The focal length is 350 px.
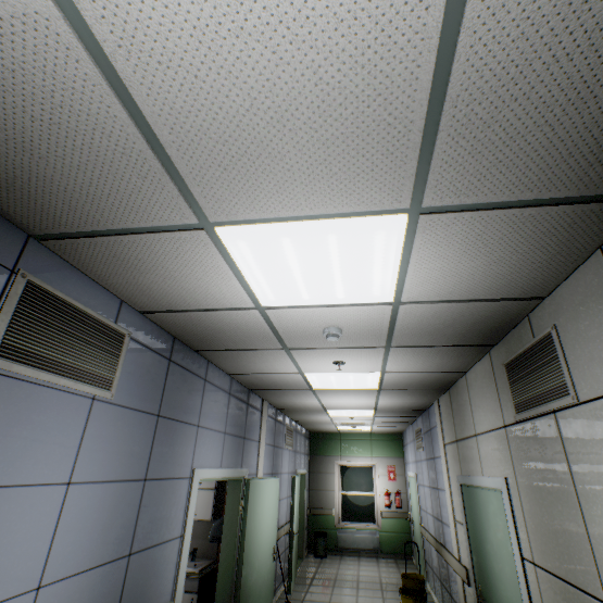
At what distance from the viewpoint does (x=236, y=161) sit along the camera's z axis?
1.35 meters

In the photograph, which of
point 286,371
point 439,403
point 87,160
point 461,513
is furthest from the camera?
point 439,403

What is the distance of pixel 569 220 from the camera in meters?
1.59

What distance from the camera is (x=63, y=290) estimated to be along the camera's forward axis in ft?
6.89

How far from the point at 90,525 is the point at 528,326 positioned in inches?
130

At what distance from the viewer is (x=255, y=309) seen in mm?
2658

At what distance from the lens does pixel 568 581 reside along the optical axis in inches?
88.3

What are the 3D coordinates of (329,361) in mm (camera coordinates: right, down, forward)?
(318, 660, 3870)

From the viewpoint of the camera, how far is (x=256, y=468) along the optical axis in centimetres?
574

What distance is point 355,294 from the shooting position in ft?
7.77

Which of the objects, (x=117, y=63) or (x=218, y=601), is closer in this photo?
(x=117, y=63)

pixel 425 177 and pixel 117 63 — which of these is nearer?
pixel 117 63

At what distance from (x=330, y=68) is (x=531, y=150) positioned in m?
0.81

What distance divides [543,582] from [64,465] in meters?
3.39

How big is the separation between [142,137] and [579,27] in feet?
4.52

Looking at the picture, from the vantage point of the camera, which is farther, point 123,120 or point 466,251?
point 466,251

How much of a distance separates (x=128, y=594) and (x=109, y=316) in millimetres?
2033

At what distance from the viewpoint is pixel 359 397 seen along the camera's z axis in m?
5.75

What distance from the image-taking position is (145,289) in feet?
7.89

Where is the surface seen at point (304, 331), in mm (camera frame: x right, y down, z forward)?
(32, 264, 3053)

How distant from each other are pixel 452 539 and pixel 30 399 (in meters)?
5.70

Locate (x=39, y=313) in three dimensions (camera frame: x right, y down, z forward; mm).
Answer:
(-1428, 63, 1931)

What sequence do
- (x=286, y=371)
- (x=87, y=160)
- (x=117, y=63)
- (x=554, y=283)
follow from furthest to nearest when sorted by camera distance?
(x=286, y=371)
(x=554, y=283)
(x=87, y=160)
(x=117, y=63)
